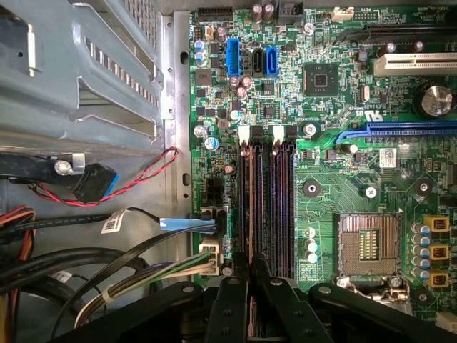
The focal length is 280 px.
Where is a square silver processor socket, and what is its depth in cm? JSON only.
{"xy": [368, 242], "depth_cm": 18.9}
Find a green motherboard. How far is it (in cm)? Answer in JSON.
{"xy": [343, 107], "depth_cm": 18.7}
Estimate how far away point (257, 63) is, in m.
0.18
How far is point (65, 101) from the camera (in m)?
0.08
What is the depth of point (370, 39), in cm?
18.0
